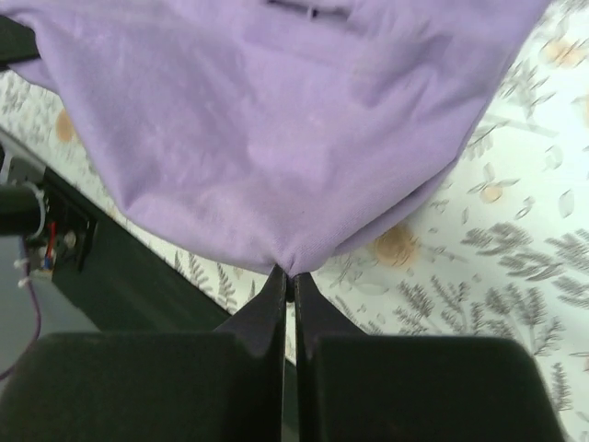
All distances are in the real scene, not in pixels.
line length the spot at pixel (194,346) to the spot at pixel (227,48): 0.26 m
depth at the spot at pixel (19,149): 0.47 m
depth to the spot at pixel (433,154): 0.20 m
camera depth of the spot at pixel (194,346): 0.03 m
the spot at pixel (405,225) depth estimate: 0.23 m
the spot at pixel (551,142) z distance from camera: 0.19 m
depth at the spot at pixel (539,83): 0.19 m
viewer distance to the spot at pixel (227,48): 0.25 m
